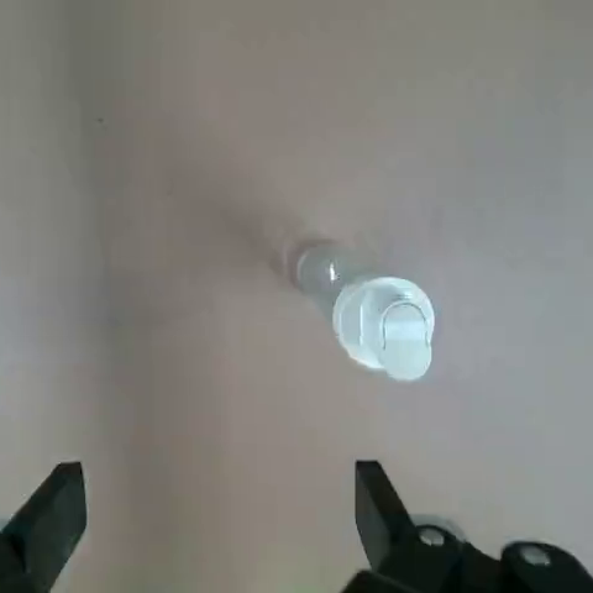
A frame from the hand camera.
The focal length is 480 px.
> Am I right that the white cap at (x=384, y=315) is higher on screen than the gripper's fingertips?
Yes.
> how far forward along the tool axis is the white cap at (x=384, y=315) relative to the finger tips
The white cap at (x=384, y=315) is 117 mm ahead.
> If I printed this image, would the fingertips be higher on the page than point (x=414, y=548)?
Yes.
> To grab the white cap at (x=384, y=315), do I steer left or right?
That's right.
